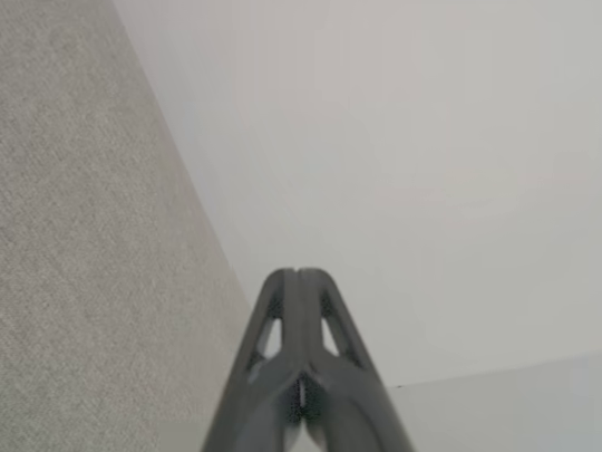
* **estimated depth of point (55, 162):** 26.0 centimetres
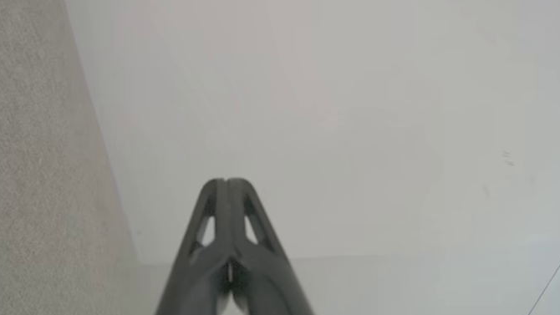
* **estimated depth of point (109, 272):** 44.2 centimetres
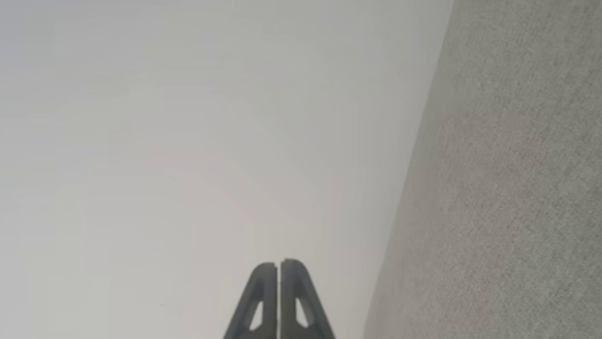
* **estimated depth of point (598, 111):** 18.0 centimetres
